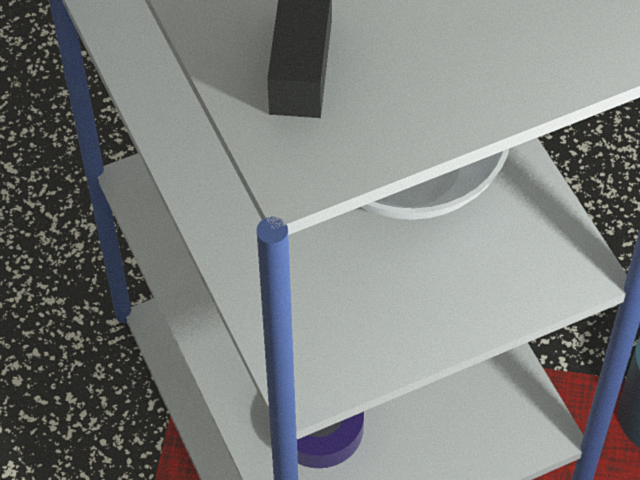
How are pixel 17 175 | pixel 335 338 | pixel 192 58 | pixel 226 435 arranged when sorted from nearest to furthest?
pixel 192 58 < pixel 335 338 < pixel 226 435 < pixel 17 175

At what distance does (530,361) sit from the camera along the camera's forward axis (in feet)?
3.824

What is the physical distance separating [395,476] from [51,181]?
513 mm

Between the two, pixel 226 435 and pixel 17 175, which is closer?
pixel 226 435

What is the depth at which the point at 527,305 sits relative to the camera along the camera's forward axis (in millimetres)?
957

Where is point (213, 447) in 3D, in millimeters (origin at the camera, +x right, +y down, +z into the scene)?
(-82, 160, 1354)

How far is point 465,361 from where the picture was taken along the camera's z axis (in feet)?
3.081

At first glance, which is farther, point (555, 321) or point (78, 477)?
point (78, 477)

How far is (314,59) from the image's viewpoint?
762 millimetres

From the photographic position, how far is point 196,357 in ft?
3.835

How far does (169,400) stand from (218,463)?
0.222 ft

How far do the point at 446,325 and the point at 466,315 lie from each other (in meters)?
0.013

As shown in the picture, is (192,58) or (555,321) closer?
(192,58)

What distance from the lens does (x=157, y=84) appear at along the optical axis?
3.412 ft

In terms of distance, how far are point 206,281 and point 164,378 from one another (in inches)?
17.07

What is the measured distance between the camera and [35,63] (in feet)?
5.156

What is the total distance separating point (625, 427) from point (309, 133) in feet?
2.182

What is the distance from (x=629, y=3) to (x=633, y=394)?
564 mm

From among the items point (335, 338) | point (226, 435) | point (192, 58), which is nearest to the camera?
point (192, 58)

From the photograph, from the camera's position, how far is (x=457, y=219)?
987 mm

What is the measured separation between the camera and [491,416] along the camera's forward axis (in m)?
1.144

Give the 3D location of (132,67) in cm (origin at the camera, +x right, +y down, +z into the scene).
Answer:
(-11.2, -10.3, 104.7)

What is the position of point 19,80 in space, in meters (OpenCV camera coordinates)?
(-0.268, -0.142, 1.561)
